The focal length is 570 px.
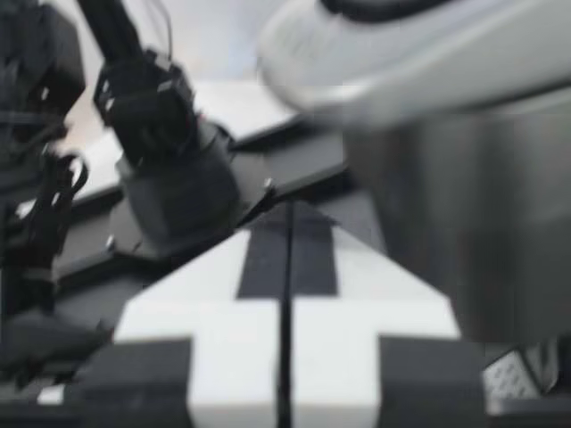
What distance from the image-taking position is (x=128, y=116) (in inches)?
21.72

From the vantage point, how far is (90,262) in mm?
649

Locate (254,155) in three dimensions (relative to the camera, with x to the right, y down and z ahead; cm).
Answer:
(-3.9, -9.4, 79.4)

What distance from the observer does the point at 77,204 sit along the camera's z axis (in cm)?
79.9

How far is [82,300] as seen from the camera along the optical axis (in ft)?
2.02

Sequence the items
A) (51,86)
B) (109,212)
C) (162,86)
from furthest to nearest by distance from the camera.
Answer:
(109,212) > (162,86) > (51,86)

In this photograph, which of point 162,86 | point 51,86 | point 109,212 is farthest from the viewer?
point 109,212

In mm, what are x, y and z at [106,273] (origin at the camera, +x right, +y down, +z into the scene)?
(-201, 58, 647)

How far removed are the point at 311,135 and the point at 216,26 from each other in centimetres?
28.1

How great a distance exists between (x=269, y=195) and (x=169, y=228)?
117 millimetres

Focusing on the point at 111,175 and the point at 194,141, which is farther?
the point at 111,175

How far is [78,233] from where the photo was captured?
754mm

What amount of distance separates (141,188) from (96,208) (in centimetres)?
23.1

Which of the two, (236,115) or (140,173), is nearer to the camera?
(140,173)

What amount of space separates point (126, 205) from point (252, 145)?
19.8 cm

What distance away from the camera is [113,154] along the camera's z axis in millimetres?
901

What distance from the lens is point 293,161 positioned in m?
0.74

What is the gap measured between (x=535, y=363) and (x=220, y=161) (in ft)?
1.27

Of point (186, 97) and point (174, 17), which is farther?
point (174, 17)

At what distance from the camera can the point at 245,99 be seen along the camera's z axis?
96.2 centimetres

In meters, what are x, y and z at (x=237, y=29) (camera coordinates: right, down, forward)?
(-0.073, -0.311, 0.916)

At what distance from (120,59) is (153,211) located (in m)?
0.16

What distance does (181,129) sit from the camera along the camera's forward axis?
58.4 centimetres
